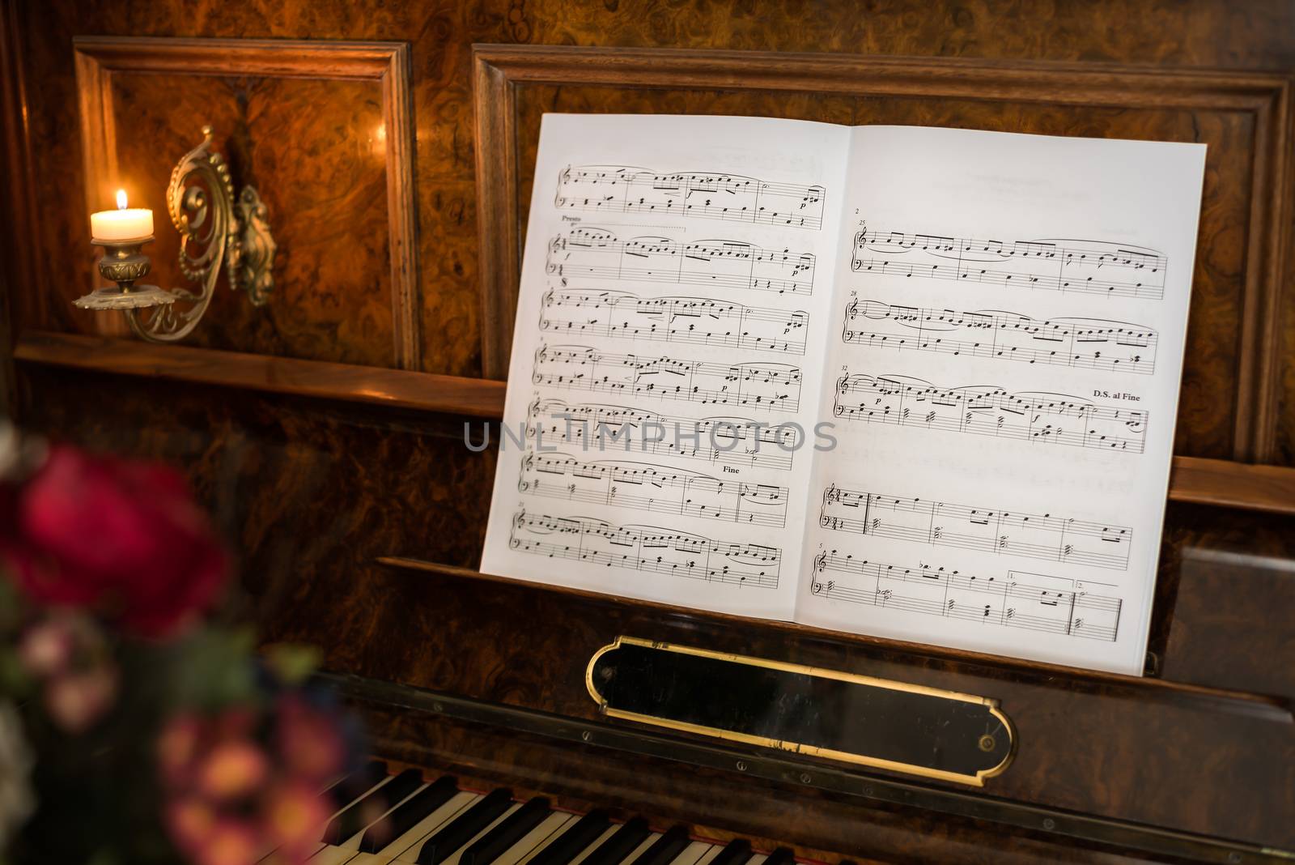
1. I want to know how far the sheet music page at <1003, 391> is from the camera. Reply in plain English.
0.967m, roughly.
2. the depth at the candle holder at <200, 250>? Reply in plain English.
Its depth is about 1.165m.
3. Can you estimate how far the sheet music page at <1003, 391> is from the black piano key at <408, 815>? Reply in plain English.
Approximately 0.428m.
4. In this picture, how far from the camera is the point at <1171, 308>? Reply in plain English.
Roughly 0.951m.
